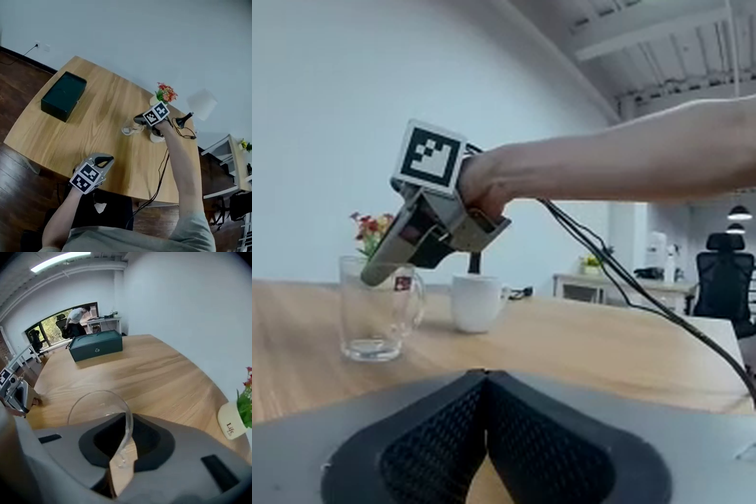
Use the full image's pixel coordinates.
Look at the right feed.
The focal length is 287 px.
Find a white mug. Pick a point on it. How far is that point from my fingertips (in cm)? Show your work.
Where the fingertips would meet: at (490, 349), depth ≈ 11.0 cm
White mug: at (474, 302), depth ≈ 39.7 cm
Ahead = object depth - fingertip depth = 39.7 - 11.0 = 28.7 cm
Right of the fingertips ≈ -0.3 cm
Down from the fingertips ≈ 6.8 cm
Distance = √(ahead² + right² + down²) = √(28.7² + (-0.3)² + 6.8²) = 29.5 cm
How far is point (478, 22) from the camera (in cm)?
167.4
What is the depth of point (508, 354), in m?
0.322
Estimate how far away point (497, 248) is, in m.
1.779
